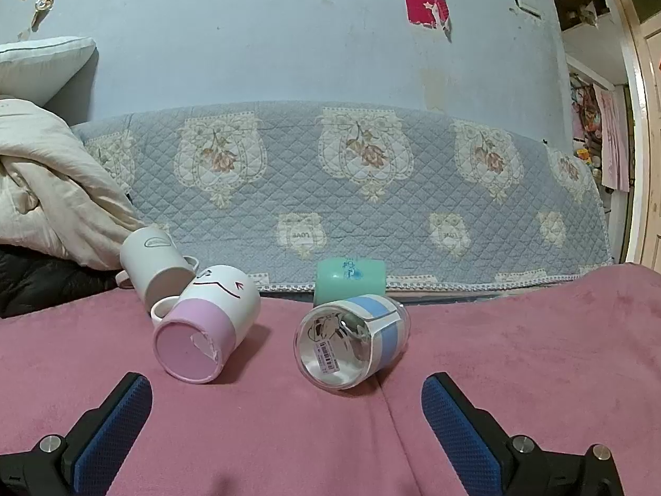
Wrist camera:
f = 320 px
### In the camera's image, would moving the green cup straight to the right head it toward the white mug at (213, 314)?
No.

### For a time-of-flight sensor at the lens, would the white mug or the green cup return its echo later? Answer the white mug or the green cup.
The green cup.

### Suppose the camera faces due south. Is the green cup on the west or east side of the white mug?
West.

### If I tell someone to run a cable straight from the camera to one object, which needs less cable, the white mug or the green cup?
The white mug.

